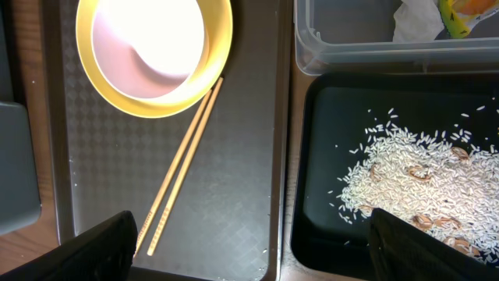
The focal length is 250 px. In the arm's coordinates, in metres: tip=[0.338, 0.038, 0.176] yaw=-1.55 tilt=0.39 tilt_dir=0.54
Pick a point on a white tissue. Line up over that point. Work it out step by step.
White tissue: pixel (418, 19)
Spot straight below the gripper: (282, 156)
Gap right in the picture ≈ 0.113 m
Gap up in the picture ≈ 0.125 m
Picture right, in the arm's axes = (cos(yaw), sin(yaw)) = (cos(-1.55), sin(-1.55)) = (0.021, -1.000)
Picture up, in the arm's axes = (-sin(yaw), cos(yaw)) = (1.000, 0.021)
Move = gap right * picture right + gap up * picture up = 0.113 * (0.021, -1.000) + 0.125 * (1.000, 0.021) = (0.127, -0.110) m
Goal = tip + move = (0.338, 0.038) + (0.127, -0.110) = (0.465, -0.072) m
Length of the move = sqrt(0.127^2 + (-0.110)^2) = 0.168 m
Lined up before moving (within 0.02 m)? 0.168 >= 0.02, so no
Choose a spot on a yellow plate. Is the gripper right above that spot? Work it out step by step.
Yellow plate: pixel (148, 110)
Spot straight below the gripper: (282, 156)
Gap right in the picture ≈ -0.152 m
Gap up in the picture ≈ 0.050 m
Picture right, in the arm's axes = (cos(yaw), sin(yaw)) = (cos(-1.55), sin(-1.55)) = (0.021, -1.000)
Picture up, in the arm's axes = (-sin(yaw), cos(yaw)) = (1.000, 0.021)
Move = gap right * picture right + gap up * picture up = -0.152 * (0.021, -1.000) + 0.050 * (1.000, 0.021) = (0.047, 0.153) m
Goal = tip + move = (0.338, 0.038) + (0.047, 0.153) = (0.385, 0.191) m
Length of the move = sqrt(0.047^2 + 0.153^2) = 0.160 m
Lined up (within 0.02 m)? 0.160 >= 0.02, so no
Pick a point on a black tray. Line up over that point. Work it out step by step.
Black tray: pixel (430, 100)
Spot straight below the gripper: (282, 156)
Gap right in the picture ≈ 0.140 m
Gap up in the picture ≈ 0.060 m
Picture right, in the arm's axes = (cos(yaw), sin(yaw)) = (cos(-1.55), sin(-1.55)) = (0.021, -1.000)
Picture up, in the arm's axes = (-sin(yaw), cos(yaw)) = (1.000, 0.021)
Move = gap right * picture right + gap up * picture up = 0.140 * (0.021, -1.000) + 0.060 * (1.000, 0.021) = (0.063, -0.139) m
Goal = tip + move = (0.338, 0.038) + (0.063, -0.139) = (0.401, -0.101) m
Length of the move = sqrt(0.063^2 + (-0.139)^2) = 0.153 m
Lined up before moving (within 0.02 m)? 0.153 >= 0.02, so no
